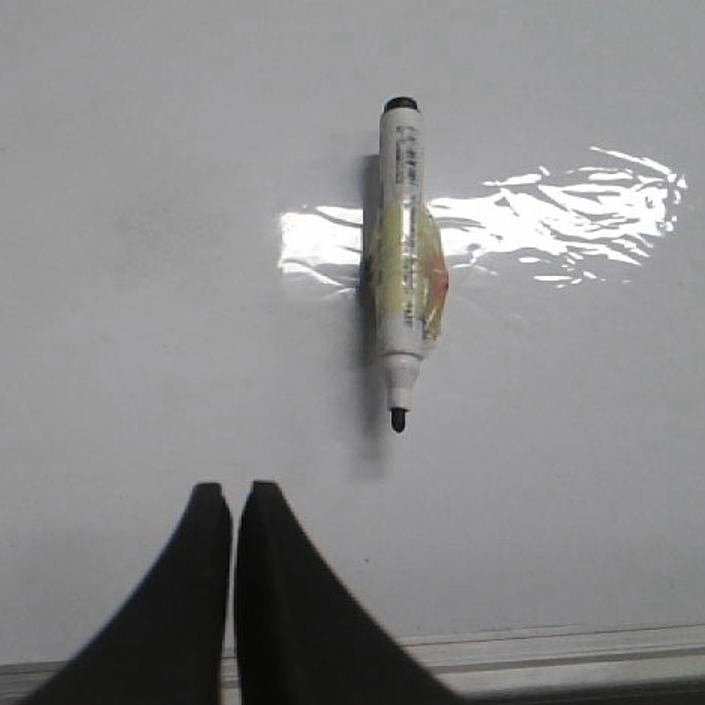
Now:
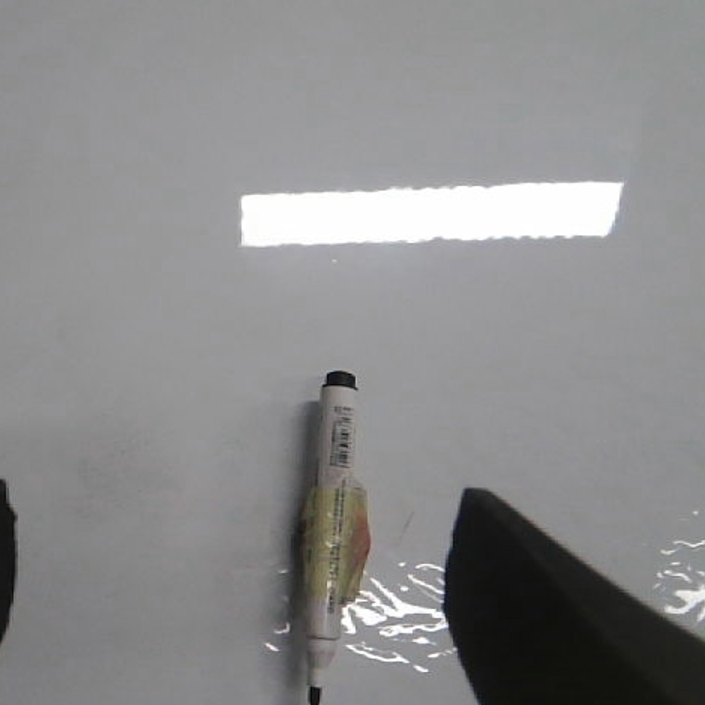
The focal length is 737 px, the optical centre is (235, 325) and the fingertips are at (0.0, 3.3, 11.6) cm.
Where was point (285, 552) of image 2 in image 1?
[351, 300]
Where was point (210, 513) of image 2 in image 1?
[264, 264]
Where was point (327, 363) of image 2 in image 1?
[383, 97]
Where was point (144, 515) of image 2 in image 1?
[192, 268]
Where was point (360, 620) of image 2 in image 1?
[443, 366]
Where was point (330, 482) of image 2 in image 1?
[398, 198]
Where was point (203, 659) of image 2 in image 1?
[265, 408]
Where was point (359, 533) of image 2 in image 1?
[434, 260]
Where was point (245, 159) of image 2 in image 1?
out of view
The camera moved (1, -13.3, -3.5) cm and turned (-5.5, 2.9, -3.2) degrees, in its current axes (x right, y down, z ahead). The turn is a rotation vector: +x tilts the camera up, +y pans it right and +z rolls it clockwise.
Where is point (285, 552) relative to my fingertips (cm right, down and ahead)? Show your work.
Match in image 1: (351, 300)
Lens distortion: small
With the camera's turn undone = (351, 300) rotated by (5.5, -2.9, 3.2) degrees = (317, 235)
Disparity in y = 235 − 552 = -317 px
Pixels from centre = 235 − 325 = -90 px
Depth = (focal length × move down − pixels from centre × move ahead) / disparity = (737 × (-13.3) − (-90) × (-3.5)) / (-317) = (-9802.1 − 315) / (-317) = -10117.1 / (-317) = 31.9 cm
Right of the camera = (x − centre x) × depth / focal length = (285 − 235) × 31.9 / 737 = 2.2 cm
Down from the camera = (y − centre y) × depth / focal length = (552 − 325) × 31.9 / 737 = 9.8 cm
From the fingertips = (right, down, depth) − fingertips = (2.2, 9.8, 31.9) − (0.0, 3.3, 11.6) = (2.2, 6.5, 20.3) cm
If I closed now, would that point be between the fingertips? no
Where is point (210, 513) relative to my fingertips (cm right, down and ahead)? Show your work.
Match in image 1: (264, 264)
Lens distortion: small
With the camera's turn undone = (264, 264) rotated by (5.5, -2.9, 3.2) degrees = (232, 193)
Disparity in y = 193 − 513 = -320 px
Pixels from centre = 193 − 325 = -132 px
Depth = (focal length × move down − pixels from centre × move ahead) / disparity = (737 × (-13.3) − (-132) × (-3.5)) / (-320) = (-9802.1 − 462) / (-320) = -10264.1 / (-320) = 32.1 cm
Right of the camera = (x − centre x) × depth / focal length = (210 − 235) × 32.1 / 737 = -1.1 cm
Down from the camera = (y − centre y) × depth / focal length = (513 − 325) × 32.1 / 737 = 8.2 cm
From the fingertips = (right, down, depth) − fingertips = (-1.1, 8.2, 32.1) − (0.0, 3.3, 11.6) = (-1.1, 4.9, 20.5) cm
If I closed now, would that point be between the fingertips? no
